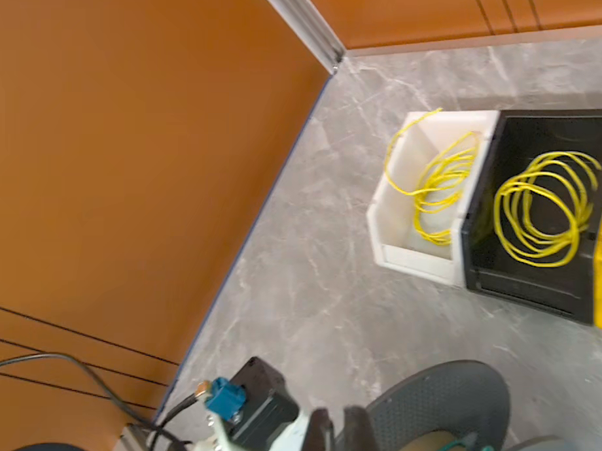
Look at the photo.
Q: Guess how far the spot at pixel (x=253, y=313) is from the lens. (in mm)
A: 695 mm
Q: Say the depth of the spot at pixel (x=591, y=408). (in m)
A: 0.372 m
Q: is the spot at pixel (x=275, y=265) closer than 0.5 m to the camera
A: no
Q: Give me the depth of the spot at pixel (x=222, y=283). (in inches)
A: 32.6 in
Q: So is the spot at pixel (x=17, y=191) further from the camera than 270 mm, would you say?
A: yes
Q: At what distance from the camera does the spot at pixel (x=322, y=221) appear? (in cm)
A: 68.3 cm
